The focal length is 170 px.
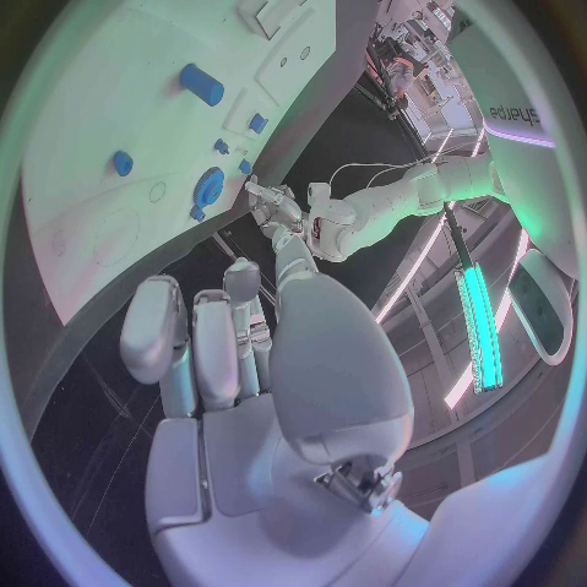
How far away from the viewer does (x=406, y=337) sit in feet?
8.702

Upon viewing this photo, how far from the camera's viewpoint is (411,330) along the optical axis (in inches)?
102.75

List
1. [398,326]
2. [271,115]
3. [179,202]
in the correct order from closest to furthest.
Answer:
1. [179,202]
2. [271,115]
3. [398,326]

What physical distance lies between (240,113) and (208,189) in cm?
10.3

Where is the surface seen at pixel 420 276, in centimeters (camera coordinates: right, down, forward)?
(276.3, -29.7, 296.2)

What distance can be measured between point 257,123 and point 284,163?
1.334 ft

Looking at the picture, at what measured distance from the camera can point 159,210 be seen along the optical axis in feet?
0.522

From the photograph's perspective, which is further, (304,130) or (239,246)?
(239,246)

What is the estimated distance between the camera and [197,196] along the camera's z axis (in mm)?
208

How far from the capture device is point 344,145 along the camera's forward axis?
0.708 m

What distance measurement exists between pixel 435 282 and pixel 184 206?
3.954m

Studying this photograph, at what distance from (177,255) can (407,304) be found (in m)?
3.673

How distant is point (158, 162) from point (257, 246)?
2.928ft

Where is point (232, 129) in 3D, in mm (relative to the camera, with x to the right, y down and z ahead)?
(-83, -181, 174)

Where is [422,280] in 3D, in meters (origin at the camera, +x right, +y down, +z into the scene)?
(2.756, -0.231, 2.916)

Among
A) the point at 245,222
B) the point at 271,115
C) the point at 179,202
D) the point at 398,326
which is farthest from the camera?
the point at 398,326

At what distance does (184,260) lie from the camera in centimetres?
67.7

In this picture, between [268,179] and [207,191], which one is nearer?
[207,191]

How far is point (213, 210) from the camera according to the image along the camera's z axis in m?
0.314

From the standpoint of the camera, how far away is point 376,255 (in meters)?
1.233

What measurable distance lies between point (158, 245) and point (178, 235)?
4.9 centimetres

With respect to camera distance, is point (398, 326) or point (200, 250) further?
point (398, 326)

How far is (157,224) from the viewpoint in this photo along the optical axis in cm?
17.1
